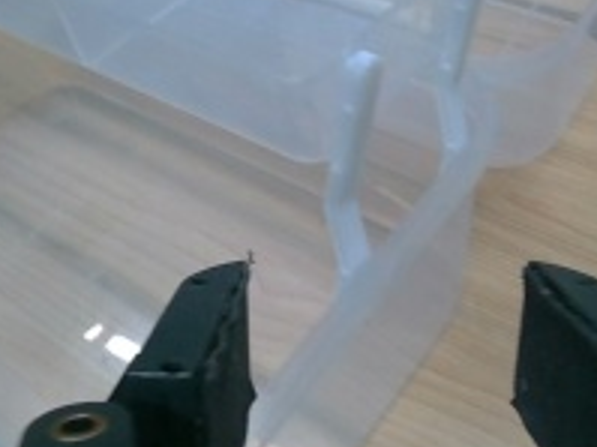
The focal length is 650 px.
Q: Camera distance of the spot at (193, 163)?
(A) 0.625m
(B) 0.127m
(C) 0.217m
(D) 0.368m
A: D
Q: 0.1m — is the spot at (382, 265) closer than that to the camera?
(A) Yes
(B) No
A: B
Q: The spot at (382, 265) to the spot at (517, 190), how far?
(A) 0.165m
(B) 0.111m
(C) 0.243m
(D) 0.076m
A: A
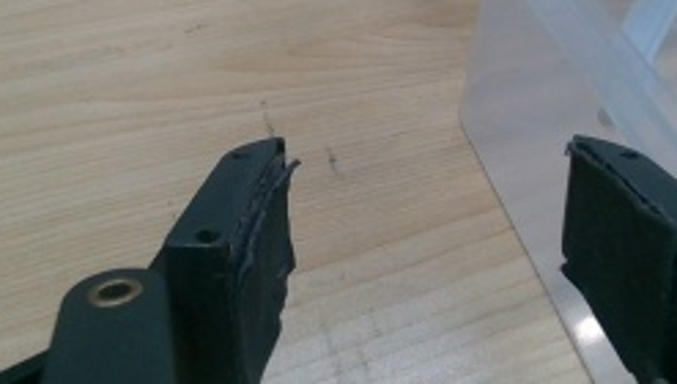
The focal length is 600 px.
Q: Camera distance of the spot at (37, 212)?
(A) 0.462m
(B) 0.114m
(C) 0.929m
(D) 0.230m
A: D
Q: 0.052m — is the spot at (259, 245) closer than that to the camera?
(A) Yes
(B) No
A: B
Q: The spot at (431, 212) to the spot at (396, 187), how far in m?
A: 0.017m
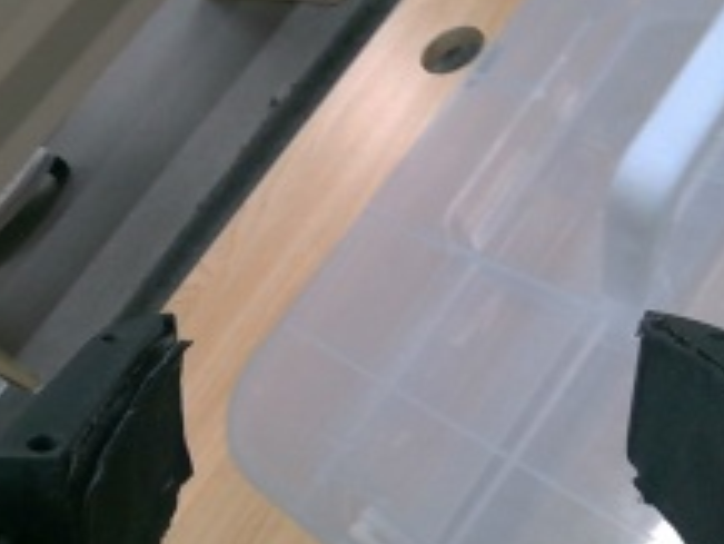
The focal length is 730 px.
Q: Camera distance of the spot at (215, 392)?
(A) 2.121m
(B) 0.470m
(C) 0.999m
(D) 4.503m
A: B
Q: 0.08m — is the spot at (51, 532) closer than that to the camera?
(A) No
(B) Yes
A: B
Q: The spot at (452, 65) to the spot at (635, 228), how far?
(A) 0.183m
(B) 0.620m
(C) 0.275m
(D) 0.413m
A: D
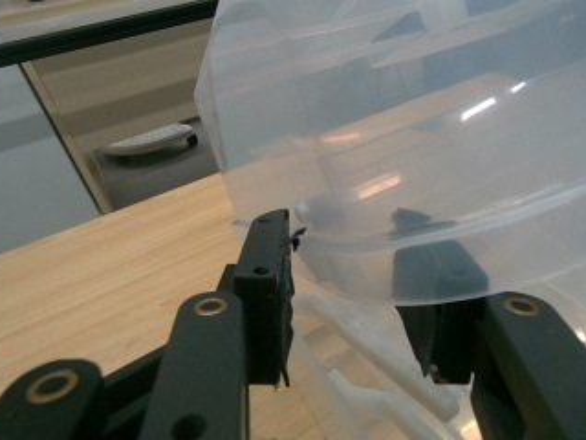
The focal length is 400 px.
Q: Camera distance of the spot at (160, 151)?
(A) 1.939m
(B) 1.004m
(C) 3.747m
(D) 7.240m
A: A
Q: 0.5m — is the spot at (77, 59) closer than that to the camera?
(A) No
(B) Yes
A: A
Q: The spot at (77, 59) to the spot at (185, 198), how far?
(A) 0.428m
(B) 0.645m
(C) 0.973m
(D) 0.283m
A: C
